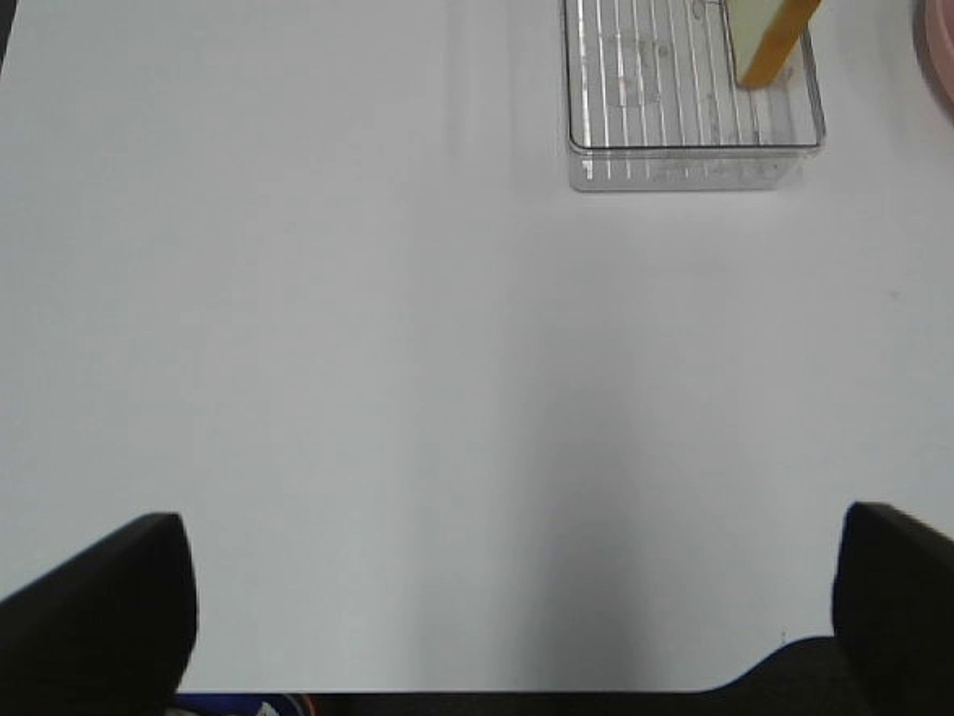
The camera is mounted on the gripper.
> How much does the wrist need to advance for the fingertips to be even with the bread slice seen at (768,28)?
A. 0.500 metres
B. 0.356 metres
B.
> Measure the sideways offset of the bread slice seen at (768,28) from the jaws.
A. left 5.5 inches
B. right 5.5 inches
B.
